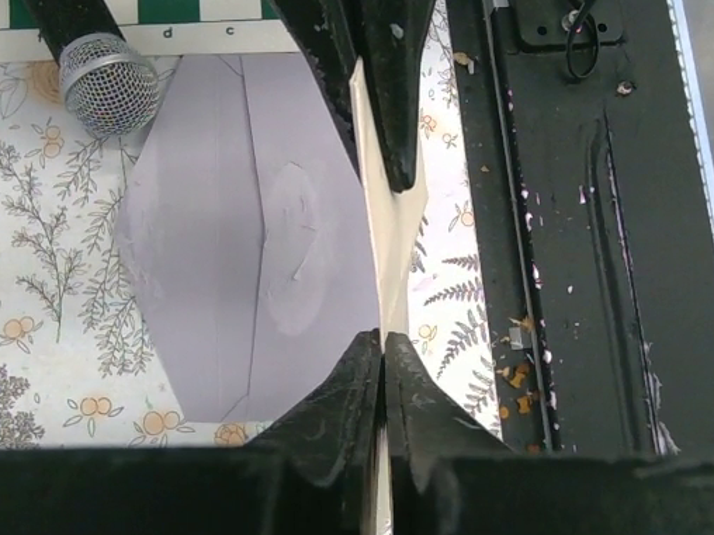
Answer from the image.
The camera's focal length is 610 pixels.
Need depth of the point at (571, 431) from the camera. (Unit: centimeters)
approximately 35.0 cm
How far is it from the point at (82, 325) over to the point at (600, 400) in centimeters?
approximately 30.4 cm
Depth of the point at (600, 400) from the viewer in centimeters?
approximately 35.2 cm
Give me the depth of the point at (82, 325). (Unit: centimeters)
approximately 34.9 cm
